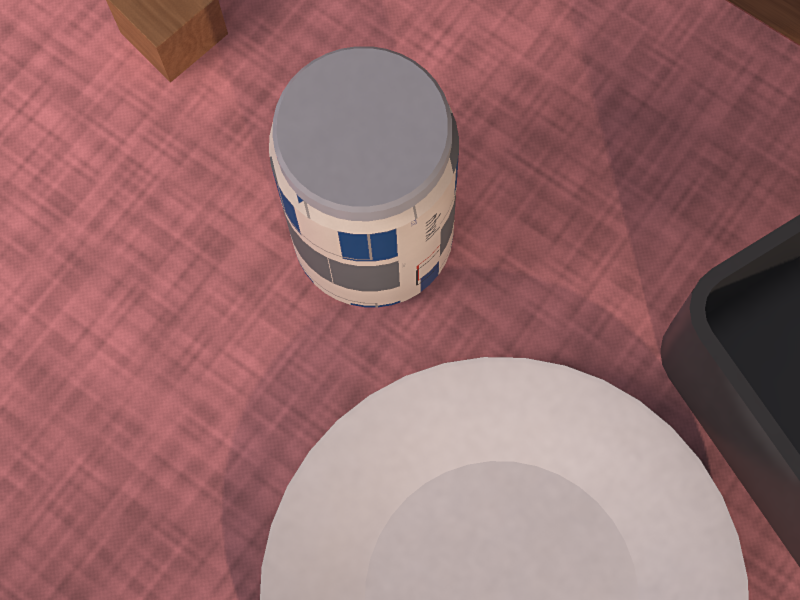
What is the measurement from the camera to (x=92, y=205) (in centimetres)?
73.8

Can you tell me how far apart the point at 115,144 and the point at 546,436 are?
281 millimetres

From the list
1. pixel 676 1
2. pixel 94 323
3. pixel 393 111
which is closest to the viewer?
pixel 393 111

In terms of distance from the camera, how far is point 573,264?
2.378 ft

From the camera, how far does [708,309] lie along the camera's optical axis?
2.302 ft

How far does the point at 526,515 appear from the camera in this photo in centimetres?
68.4

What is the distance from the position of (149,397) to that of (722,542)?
296mm

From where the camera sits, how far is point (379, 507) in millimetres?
684

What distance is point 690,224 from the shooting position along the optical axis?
2.395 ft

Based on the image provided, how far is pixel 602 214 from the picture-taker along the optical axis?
732mm

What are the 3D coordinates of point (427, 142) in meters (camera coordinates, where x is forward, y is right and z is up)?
(0.592, 0.012, 0.068)

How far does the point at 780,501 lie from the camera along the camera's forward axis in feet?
2.133

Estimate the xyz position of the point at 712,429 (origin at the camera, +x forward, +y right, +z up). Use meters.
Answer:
(0.686, 0.156, -0.065)

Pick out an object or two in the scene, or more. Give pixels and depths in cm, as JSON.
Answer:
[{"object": "jar", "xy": [367, 174], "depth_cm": 58.8}]

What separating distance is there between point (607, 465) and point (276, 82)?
0.901 feet

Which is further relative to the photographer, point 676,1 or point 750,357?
point 676,1

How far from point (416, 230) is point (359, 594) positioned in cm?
18.6

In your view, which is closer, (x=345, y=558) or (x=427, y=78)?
(x=427, y=78)
